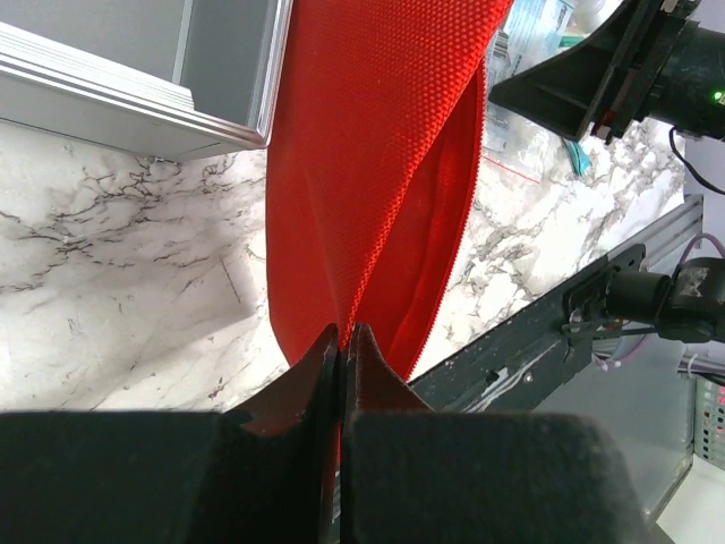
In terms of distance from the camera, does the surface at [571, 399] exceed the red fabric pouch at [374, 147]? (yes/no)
Yes
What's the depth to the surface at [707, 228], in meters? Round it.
0.72 meters
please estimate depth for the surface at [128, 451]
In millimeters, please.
31 millimeters
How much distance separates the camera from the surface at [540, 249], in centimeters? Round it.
46 centimeters
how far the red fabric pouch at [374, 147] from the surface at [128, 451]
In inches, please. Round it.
3 inches
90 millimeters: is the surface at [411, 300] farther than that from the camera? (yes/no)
Yes
